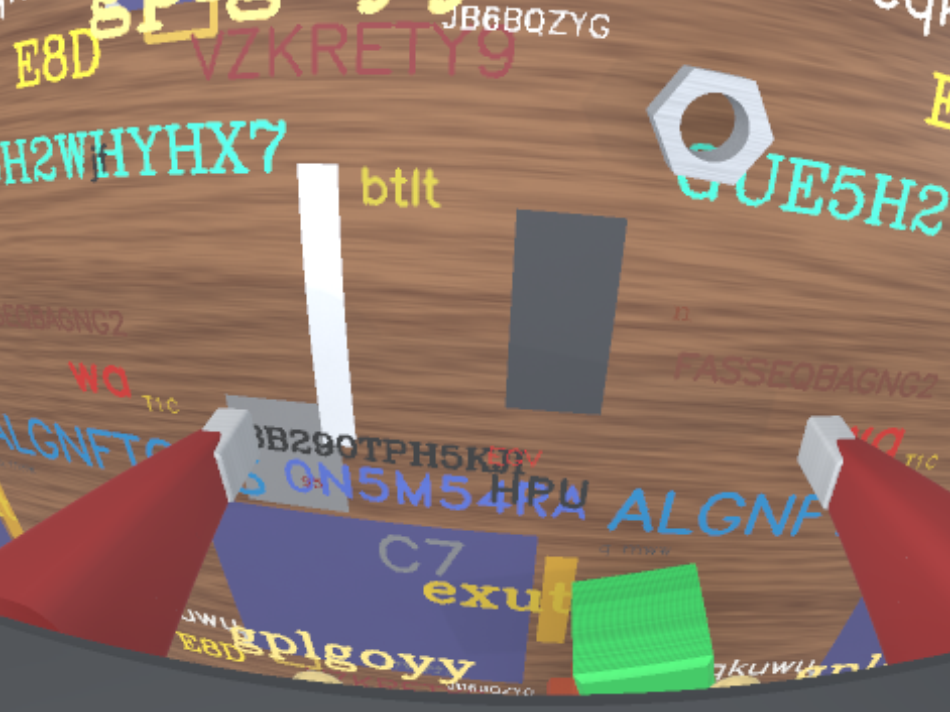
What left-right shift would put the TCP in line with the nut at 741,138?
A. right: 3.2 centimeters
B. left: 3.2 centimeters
A
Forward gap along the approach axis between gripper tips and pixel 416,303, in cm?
1.1 centimeters
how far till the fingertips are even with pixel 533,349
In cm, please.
1.1 centimeters
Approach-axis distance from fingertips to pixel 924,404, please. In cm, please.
0.8 centimeters
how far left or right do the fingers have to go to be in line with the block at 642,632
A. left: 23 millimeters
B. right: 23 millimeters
B
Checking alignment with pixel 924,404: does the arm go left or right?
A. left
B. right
B
